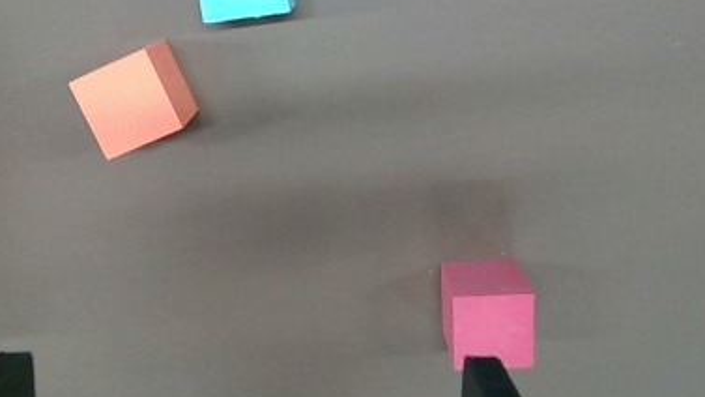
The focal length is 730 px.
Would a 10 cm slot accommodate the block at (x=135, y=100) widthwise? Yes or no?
Yes.
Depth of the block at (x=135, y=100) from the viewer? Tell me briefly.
In camera coordinates, the block at (x=135, y=100) has a depth of 48.9 cm.
